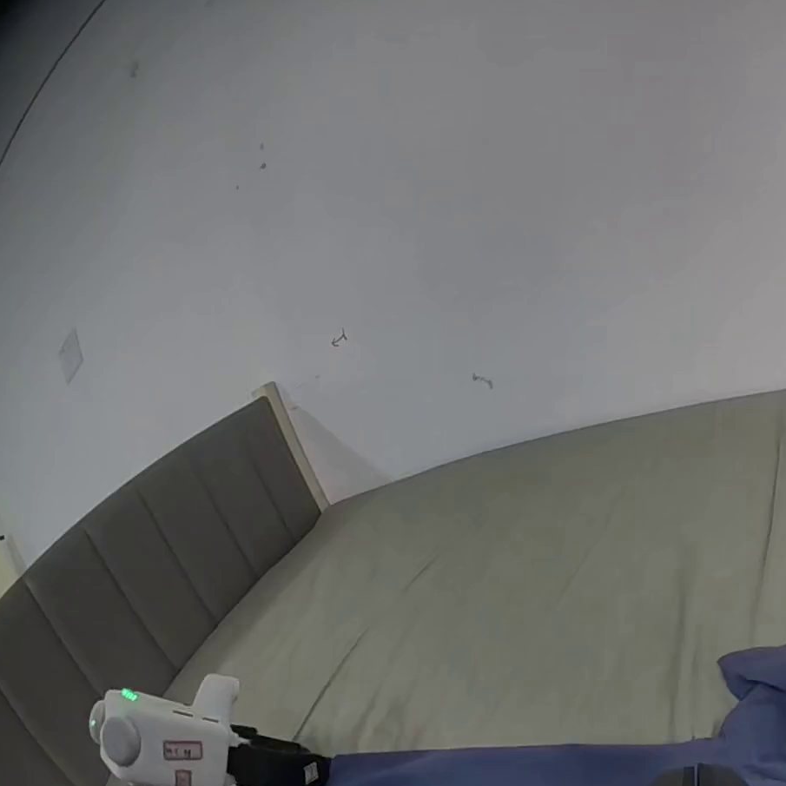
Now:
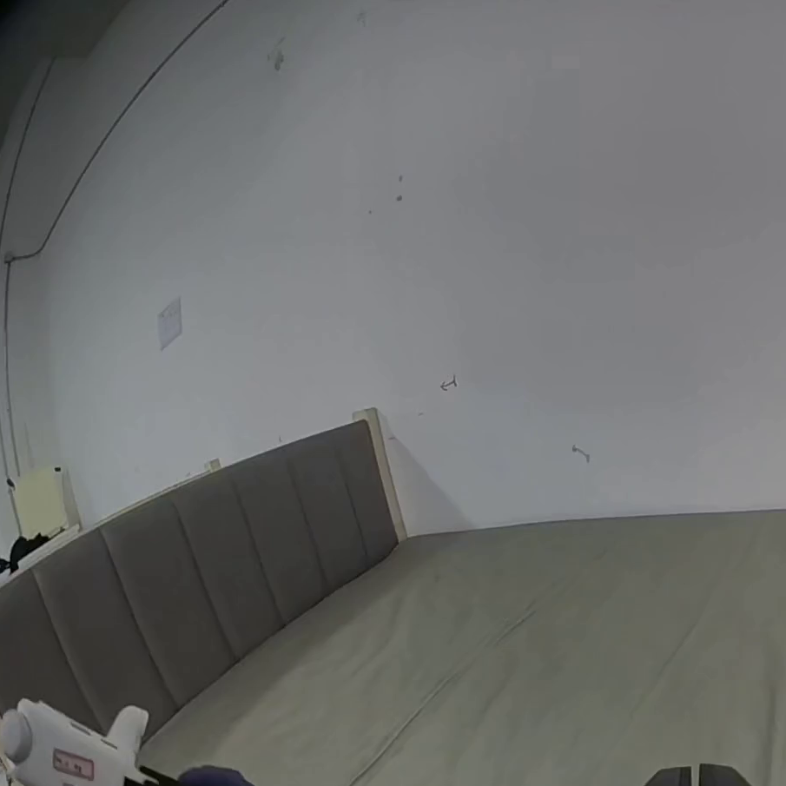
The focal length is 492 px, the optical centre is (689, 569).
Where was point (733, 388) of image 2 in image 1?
[630, 284]
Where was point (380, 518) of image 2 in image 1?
[297, 492]
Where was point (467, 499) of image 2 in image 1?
[379, 454]
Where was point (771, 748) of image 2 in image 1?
[680, 652]
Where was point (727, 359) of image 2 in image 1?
[619, 255]
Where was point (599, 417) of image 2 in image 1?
[495, 340]
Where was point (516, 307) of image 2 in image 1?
[393, 246]
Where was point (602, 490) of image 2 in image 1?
[511, 416]
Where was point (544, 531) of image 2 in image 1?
[457, 470]
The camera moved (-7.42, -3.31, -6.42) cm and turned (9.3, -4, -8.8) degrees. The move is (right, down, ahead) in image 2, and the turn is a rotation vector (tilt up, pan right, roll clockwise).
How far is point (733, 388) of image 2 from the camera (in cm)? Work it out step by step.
Match in image 1: (630, 284)
Lens distortion: too large to triangulate
Depth by eye ~ 105.1 cm
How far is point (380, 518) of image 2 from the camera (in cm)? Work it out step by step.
Match in image 1: (297, 492)
Lens distortion: too large to triangulate
Depth by eye ~ 116.3 cm
